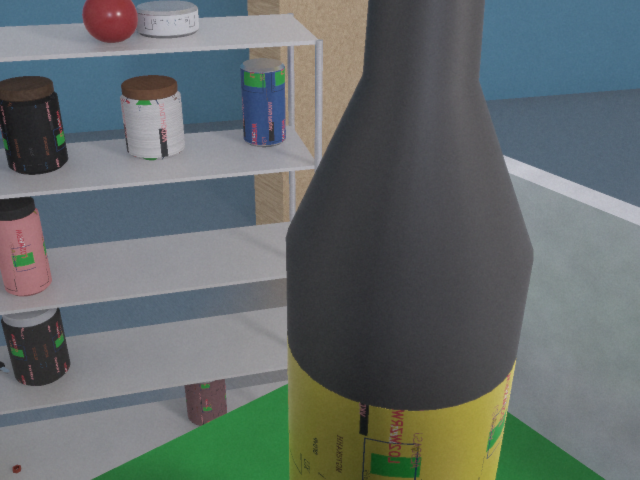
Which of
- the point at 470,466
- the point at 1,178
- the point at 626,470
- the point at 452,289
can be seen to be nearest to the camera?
the point at 452,289

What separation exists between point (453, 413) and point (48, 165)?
905 mm

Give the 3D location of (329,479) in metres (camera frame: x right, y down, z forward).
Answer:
(0.003, 0.077, 0.232)

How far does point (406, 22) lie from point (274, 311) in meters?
1.184

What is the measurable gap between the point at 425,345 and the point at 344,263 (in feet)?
0.103

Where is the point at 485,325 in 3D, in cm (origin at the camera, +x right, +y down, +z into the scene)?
(4.6, 2.4, 19.8)

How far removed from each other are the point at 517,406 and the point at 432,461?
0.991 ft

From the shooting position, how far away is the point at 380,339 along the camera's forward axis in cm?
19.7

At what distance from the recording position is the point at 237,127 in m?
3.270

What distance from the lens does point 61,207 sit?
2537 millimetres

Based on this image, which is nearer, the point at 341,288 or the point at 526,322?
the point at 341,288

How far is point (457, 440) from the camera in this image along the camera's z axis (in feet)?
0.710

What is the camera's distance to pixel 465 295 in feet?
0.627

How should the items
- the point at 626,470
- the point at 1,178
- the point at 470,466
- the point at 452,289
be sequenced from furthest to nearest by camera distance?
the point at 1,178 → the point at 626,470 → the point at 470,466 → the point at 452,289

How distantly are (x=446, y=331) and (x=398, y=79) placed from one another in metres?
0.068

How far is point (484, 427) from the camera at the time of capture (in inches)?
8.70

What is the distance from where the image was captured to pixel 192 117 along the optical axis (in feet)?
10.820

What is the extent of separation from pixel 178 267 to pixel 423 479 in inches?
37.28

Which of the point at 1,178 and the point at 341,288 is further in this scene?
the point at 1,178

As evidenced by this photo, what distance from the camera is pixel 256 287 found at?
2.088 meters

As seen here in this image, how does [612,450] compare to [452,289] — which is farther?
[612,450]

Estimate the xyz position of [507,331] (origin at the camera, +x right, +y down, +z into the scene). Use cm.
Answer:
(5.4, 2.6, 20.7)

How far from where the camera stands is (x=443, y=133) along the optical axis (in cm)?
18.6
